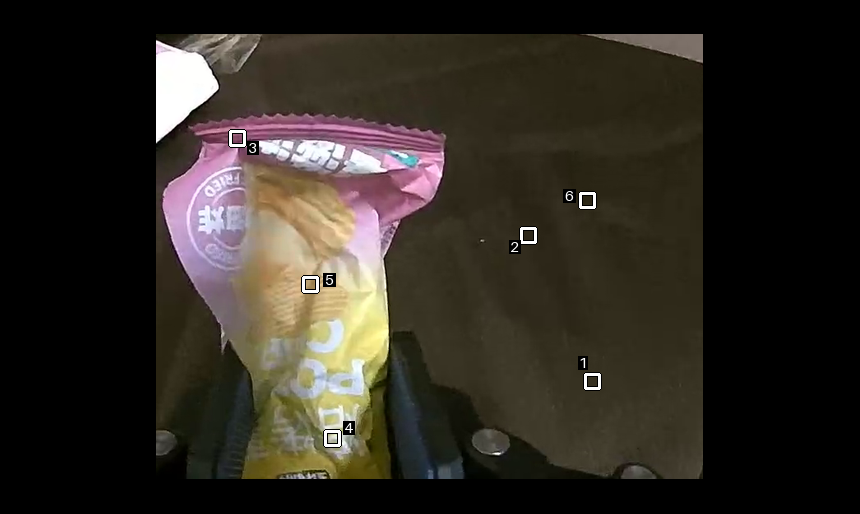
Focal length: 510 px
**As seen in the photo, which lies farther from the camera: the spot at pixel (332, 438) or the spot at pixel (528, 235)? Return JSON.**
{"value": "spot at pixel (528, 235)"}

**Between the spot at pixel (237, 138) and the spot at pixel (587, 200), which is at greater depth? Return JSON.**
{"value": "spot at pixel (587, 200)"}

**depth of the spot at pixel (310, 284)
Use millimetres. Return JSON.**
{"value_mm": 96}

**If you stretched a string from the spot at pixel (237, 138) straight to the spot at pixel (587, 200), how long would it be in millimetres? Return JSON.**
{"value_mm": 121}

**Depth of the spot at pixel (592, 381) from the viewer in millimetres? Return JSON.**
{"value_mm": 135}

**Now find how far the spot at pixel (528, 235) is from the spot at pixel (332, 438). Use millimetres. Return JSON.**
{"value_mm": 98}

